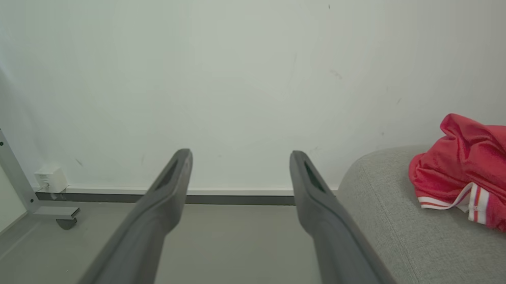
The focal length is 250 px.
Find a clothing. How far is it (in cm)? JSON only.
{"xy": [492, 171], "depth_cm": 24.3}
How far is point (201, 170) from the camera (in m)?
0.840
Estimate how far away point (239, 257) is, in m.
0.684
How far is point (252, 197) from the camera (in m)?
0.842
